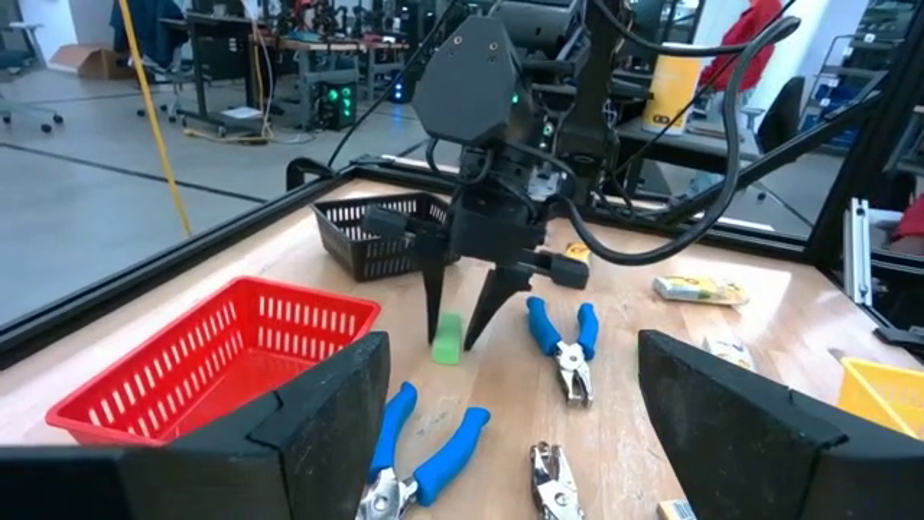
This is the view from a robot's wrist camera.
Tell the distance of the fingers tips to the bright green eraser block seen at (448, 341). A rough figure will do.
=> 28 cm
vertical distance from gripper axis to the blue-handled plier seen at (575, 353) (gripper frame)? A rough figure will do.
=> Down by 14 cm
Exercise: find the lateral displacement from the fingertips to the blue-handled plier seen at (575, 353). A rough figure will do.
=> Right by 8 cm
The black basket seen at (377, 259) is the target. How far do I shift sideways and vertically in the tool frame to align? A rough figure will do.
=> Left by 10 cm / down by 10 cm
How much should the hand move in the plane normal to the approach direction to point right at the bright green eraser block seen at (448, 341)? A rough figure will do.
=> Left by 3 cm / down by 13 cm
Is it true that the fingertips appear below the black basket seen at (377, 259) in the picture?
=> Yes
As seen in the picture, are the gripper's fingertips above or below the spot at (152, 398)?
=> Above
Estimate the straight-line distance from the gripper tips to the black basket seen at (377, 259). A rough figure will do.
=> 37 cm
